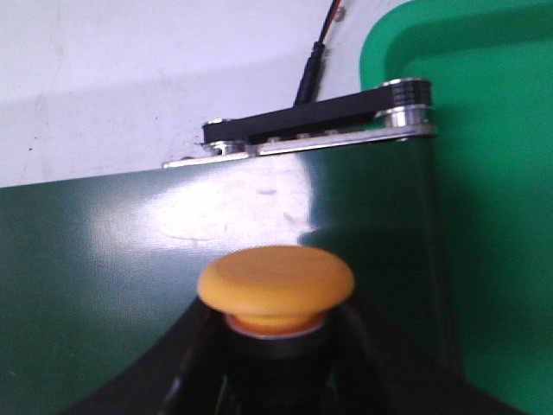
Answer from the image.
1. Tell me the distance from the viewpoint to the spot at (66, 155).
29.6cm.
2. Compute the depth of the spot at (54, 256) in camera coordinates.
21.3cm or so.
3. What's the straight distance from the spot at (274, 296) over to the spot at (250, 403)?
Around 2.6cm, point to point.
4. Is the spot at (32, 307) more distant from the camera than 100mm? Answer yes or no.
yes
